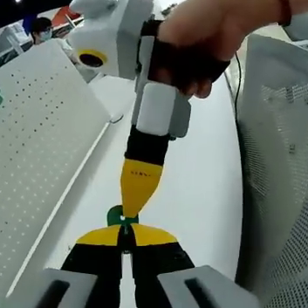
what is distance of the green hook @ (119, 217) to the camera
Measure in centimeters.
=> 13.3 centimeters
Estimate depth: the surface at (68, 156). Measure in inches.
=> 18.9 inches
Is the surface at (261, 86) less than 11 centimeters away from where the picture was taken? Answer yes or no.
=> No
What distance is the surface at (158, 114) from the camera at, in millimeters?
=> 107 millimeters
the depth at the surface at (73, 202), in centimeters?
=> 41.7 centimeters
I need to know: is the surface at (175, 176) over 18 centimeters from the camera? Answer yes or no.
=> Yes
